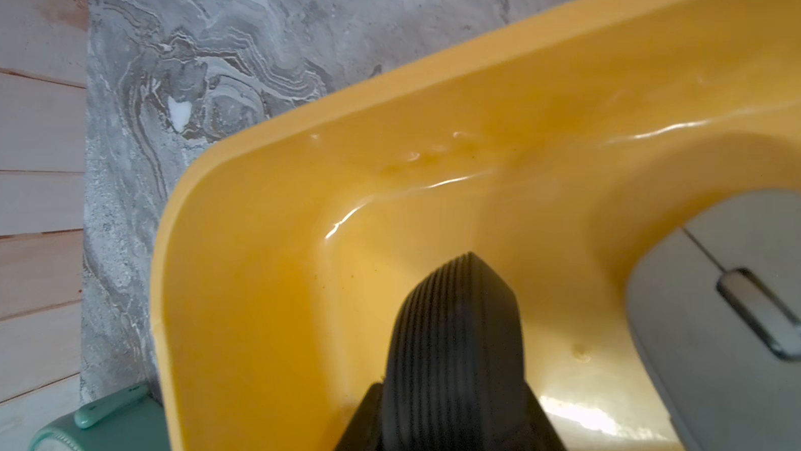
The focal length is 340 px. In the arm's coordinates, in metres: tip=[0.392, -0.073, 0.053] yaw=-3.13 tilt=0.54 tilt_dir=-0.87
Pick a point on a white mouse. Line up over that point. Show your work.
White mouse: pixel (784, 310)
Spot straight below the gripper: (481, 335)
Gap right in the image ≈ 0.075 m
Gap up in the image ≈ 0.029 m
Image right, in the arm's axes = (cos(yaw), sin(yaw)) = (cos(-3.13), sin(-3.13)) = (-1.000, -0.012)
Image up, in the arm's axes = (-sin(yaw), cos(yaw)) = (0.012, -1.000)
Move = gap right × image right + gap up × image up = 0.075 × (-1.000, -0.012) + 0.029 × (0.012, -1.000) = (-0.075, -0.030) m
Target = tip + move = (0.392, -0.073) + (-0.075, -0.030) = (0.317, -0.103) m
Length of the move = √((-0.075)² + (-0.030)²) = 0.081 m
Lined up before the move (within 0.02 m)? 0.081 ≥ 0.02, so no
